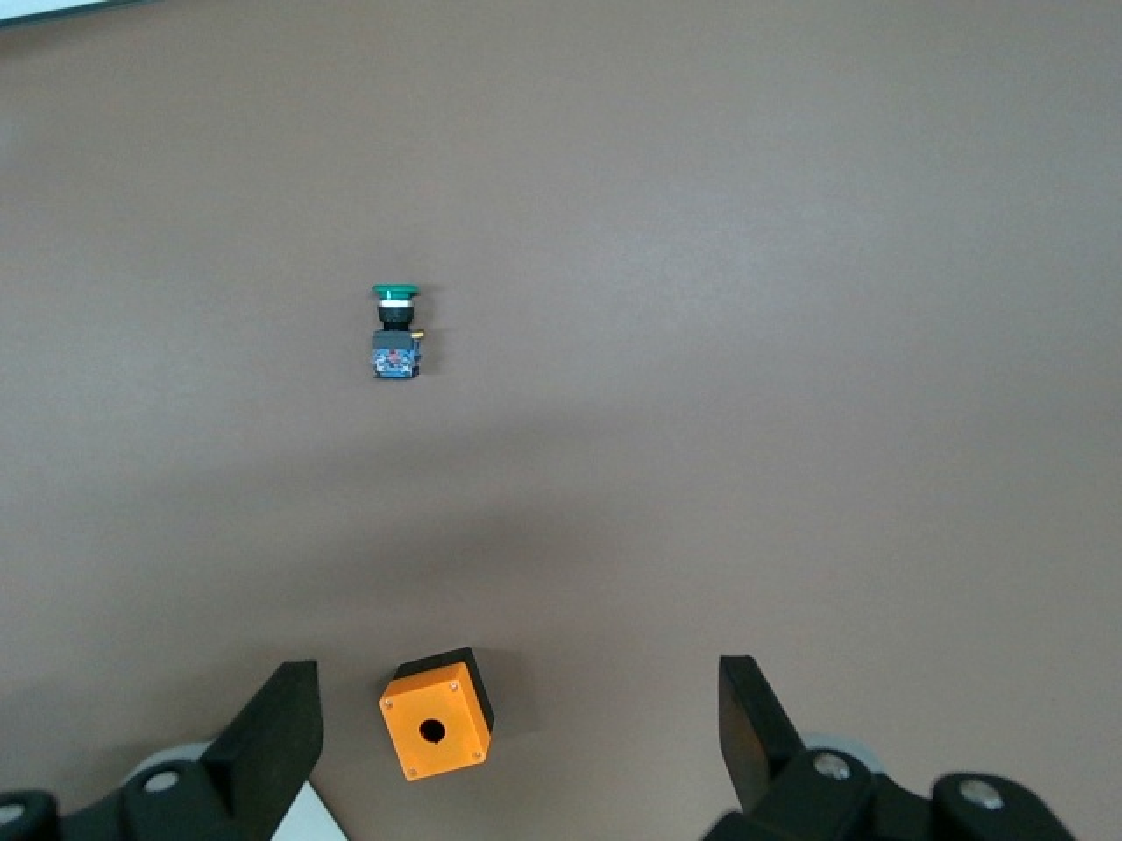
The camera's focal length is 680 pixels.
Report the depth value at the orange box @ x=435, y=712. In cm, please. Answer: Approximately 57.5 cm.
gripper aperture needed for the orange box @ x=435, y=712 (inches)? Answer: Maybe 3.4 in.
